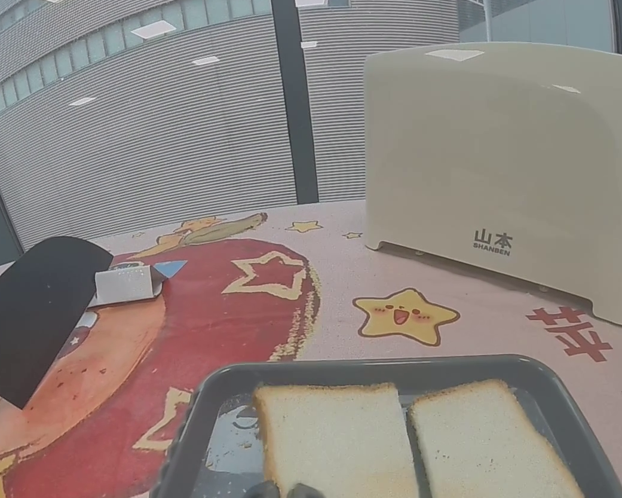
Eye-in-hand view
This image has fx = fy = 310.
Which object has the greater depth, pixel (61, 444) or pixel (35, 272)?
pixel (35, 272)
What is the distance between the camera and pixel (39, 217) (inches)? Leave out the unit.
45.3
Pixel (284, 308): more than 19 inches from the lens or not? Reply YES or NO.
NO
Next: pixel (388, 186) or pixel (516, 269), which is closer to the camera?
pixel (516, 269)
